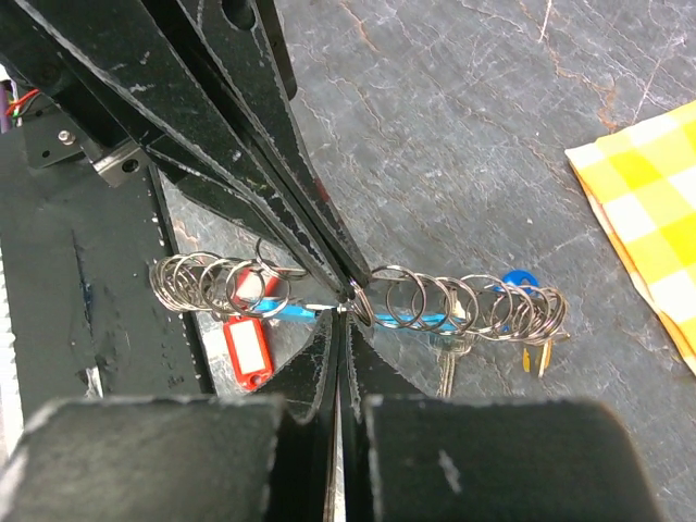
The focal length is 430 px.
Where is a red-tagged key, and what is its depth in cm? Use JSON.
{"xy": [252, 364], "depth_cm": 25.4}
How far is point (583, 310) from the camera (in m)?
0.243
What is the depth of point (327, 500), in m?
0.067
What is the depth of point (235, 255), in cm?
28.1
